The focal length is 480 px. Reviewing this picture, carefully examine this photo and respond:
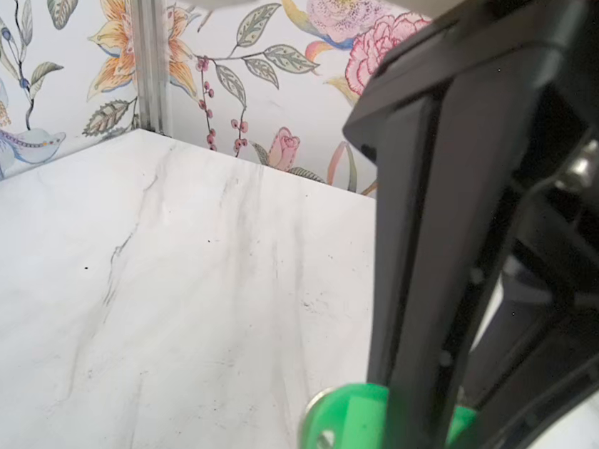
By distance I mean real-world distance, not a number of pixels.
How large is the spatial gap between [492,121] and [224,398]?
0.32 metres

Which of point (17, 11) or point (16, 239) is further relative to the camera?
point (17, 11)

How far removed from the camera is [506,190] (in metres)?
0.08

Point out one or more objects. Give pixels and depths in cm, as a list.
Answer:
- green tag (348, 446): 8.6 cm

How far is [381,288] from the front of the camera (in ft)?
0.33

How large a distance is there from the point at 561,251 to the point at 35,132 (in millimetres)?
735

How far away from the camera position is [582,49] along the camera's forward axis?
79mm

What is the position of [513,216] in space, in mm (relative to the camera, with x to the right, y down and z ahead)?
(36, -1, 81)

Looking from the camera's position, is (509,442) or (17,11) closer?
(509,442)

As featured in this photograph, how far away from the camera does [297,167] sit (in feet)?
2.66

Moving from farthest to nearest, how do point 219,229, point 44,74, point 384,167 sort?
point 44,74 > point 219,229 > point 384,167

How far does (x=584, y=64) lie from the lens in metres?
0.08

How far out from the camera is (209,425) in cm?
32.9

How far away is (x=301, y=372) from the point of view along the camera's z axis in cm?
38.1

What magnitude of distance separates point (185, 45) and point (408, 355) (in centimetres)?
81.4

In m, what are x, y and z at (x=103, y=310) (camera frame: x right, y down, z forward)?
(-0.173, 0.073, 0.424)

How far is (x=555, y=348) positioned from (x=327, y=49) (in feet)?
2.21

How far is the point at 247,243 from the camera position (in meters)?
0.55
